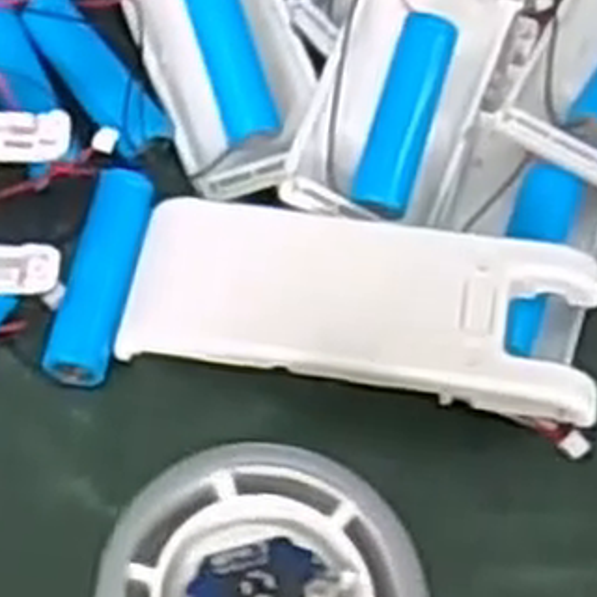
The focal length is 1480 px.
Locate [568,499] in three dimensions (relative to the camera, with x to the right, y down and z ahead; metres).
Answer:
(0.059, 0.044, 0.338)

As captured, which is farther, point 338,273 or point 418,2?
point 418,2

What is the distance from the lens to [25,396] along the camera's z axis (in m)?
0.34

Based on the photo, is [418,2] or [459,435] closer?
[459,435]

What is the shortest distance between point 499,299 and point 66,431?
10.0 cm

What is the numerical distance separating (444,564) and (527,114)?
10.6 cm

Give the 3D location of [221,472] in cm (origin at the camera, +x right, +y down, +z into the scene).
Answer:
(-1.5, 3.2, 28.1)

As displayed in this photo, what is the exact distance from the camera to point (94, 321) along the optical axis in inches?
13.14

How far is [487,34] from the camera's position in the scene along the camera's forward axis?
372mm

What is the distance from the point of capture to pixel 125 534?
274 millimetres

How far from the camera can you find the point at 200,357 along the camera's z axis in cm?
33.1

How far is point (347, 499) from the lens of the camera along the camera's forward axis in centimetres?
28.3

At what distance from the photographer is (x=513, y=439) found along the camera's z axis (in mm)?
341

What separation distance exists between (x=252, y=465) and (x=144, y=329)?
62mm

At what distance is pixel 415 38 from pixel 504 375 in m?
0.09

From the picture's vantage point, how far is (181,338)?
1.093ft

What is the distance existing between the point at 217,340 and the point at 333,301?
0.089ft

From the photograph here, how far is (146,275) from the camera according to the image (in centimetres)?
34.0

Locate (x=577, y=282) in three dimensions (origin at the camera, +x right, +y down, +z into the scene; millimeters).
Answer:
(62, -4, 335)

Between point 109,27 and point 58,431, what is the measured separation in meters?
0.11
